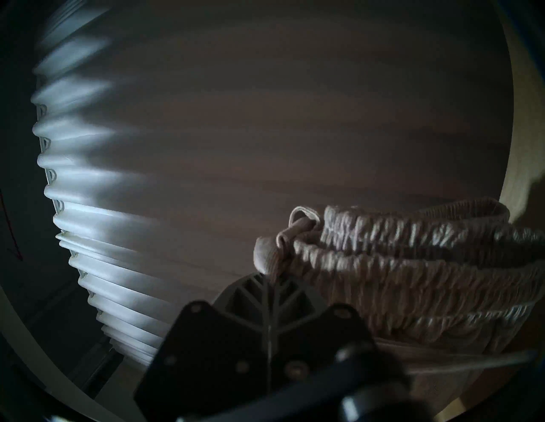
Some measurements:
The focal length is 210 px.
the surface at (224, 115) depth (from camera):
72.8 centimeters.
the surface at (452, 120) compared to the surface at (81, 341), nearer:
The surface at (452, 120).
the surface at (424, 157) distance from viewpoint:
63.9 centimeters.
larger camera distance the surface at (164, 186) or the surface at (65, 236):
The surface at (65, 236).
